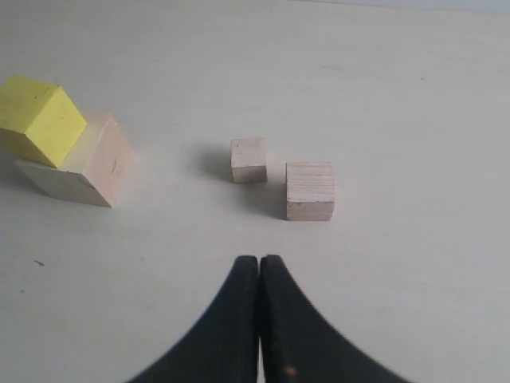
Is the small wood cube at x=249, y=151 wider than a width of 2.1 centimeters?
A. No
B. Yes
B

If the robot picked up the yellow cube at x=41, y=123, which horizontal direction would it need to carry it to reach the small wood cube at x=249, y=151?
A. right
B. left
A

